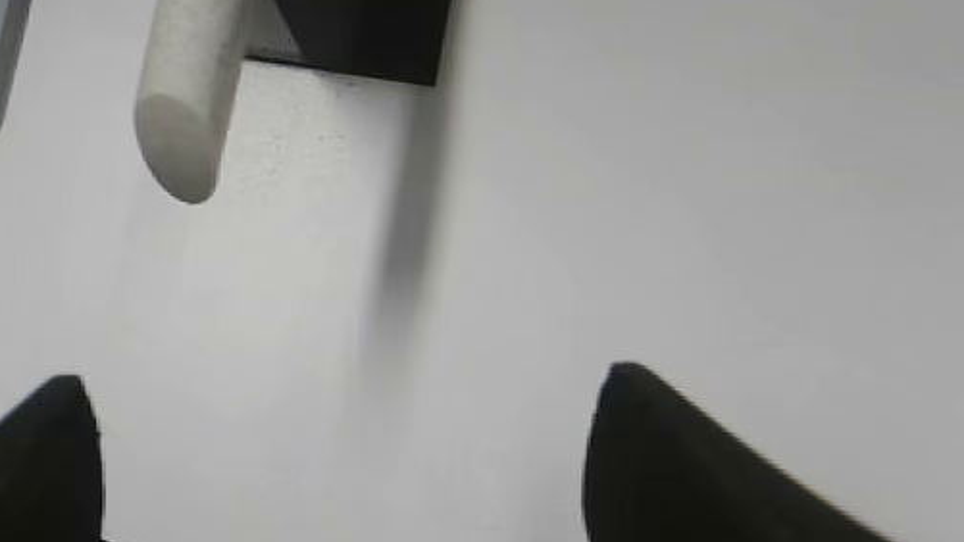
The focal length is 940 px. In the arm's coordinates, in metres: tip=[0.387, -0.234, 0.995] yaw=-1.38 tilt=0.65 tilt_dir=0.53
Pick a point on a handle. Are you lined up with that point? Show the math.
Handle: pixel (195, 49)
Spot straight below the gripper: (485, 430)
Offset right in the image ≈ -0.047 m
Offset up in the image ≈ 0.083 m
Image right, in the arm's axes = (cos(yaw), sin(yaw)) = (cos(-1.38), sin(-1.38)) = (0.190, -0.982)
Image up, in the arm's axes = (-sin(yaw), cos(yaw)) = (0.982, 0.190)
Move = offset right × image right + offset up × image up = -0.047 × (0.190, -0.982) + 0.083 × (0.982, 0.190) = (0.073, 0.062) m
Goal = tip + move = (0.387, -0.234) + (0.073, 0.062) = (0.460, -0.172) m
Length of the move = √(0.073² + 0.062²) = 0.096 m
Lined up (within 0.02 m)? 0.096 ≥ 0.02, so no
